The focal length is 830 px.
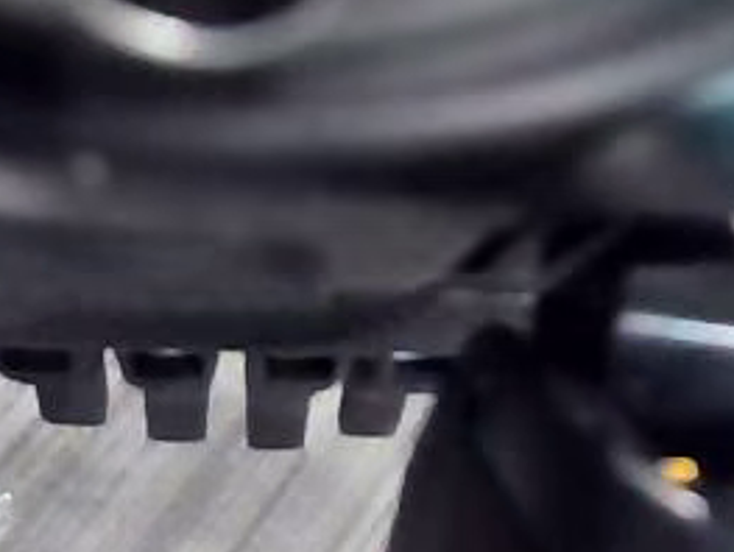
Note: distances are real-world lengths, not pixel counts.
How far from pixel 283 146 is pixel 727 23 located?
0.98 inches

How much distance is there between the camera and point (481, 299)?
6.7 cm

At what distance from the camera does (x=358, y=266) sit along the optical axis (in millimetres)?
61

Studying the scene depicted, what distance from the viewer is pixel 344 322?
3.07 inches

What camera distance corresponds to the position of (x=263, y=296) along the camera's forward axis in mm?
69

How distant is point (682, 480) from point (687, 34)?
0.081 ft

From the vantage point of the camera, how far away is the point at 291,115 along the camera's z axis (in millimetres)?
51

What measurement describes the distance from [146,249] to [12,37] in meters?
0.015

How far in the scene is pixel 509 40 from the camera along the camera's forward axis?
51mm

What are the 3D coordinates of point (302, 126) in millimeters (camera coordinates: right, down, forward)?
(-4, -9, 52)

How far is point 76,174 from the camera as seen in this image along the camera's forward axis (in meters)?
0.052

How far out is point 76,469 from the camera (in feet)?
1.915

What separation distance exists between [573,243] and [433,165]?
0.013 m

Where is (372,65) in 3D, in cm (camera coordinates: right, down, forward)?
(0.0, -1.1, 5.1)

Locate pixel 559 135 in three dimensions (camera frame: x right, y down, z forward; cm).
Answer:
(1.1, -0.8, 5.4)

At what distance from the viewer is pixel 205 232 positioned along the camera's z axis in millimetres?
57
